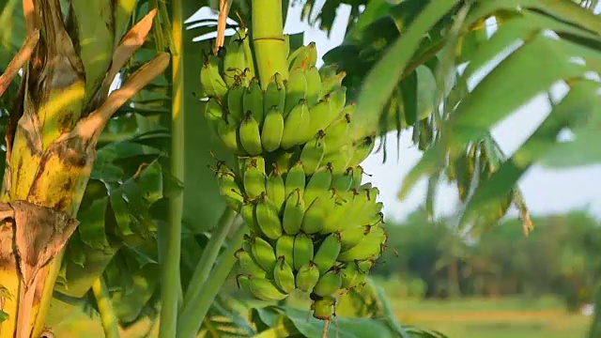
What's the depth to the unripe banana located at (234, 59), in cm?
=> Around 224.9 centimetres.
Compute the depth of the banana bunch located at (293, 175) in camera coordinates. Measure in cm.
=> Close to 217.7 centimetres.
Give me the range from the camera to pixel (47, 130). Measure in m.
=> Roughly 2.378 metres.
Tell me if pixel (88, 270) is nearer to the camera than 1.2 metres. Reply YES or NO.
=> NO
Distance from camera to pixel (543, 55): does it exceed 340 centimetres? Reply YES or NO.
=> NO
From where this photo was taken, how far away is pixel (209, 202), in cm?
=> 311.9 centimetres or so.
